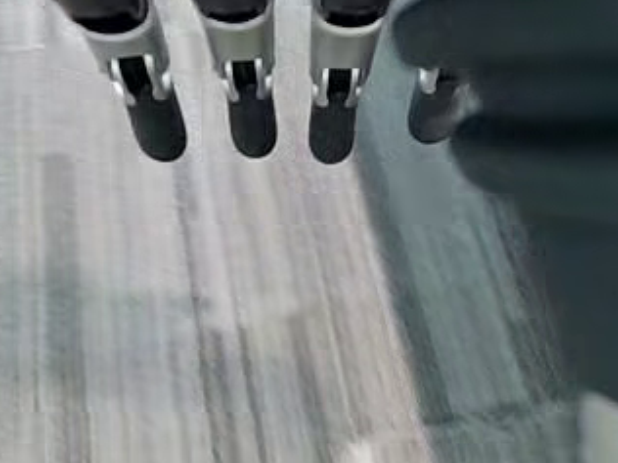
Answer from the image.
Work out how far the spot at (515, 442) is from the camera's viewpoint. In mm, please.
469

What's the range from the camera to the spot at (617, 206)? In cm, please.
6.6

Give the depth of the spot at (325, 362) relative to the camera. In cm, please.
48.1

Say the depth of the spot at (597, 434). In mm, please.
89

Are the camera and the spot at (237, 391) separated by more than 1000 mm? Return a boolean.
false

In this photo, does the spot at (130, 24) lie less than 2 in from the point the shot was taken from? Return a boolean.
false

